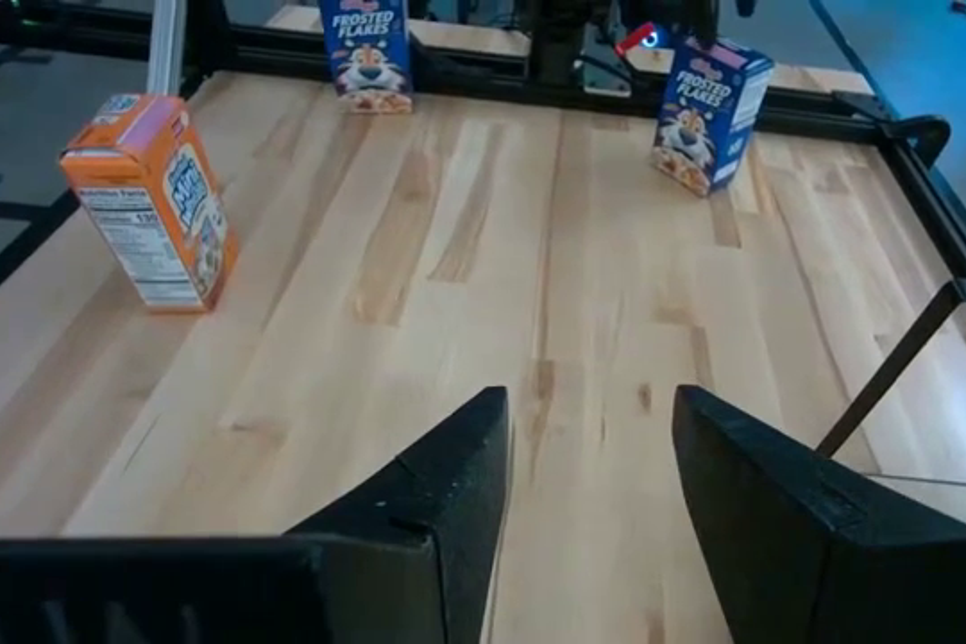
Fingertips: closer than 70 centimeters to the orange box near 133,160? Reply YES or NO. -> YES
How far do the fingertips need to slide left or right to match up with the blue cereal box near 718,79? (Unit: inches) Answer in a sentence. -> Centering the tool tip on the blue cereal box near 718,79 calls for a sideways translation of 5.1 inches right.
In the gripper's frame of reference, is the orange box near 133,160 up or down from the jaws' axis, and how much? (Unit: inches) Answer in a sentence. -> For the arm to point straight at the orange box near 133,160, its up/down shift in the end effector's frame is 1.1 inches up.
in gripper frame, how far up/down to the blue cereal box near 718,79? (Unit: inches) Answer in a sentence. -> The gripper's vertical error to the blue cereal box near 718,79, expressed in its own frame, is 2.9 inches up.
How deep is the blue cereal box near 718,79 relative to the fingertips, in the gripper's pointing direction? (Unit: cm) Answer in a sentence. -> Only counting the approach direction, the blue cereal box near 718,79 is forward of the fingertip plane by 42.2 centimeters.
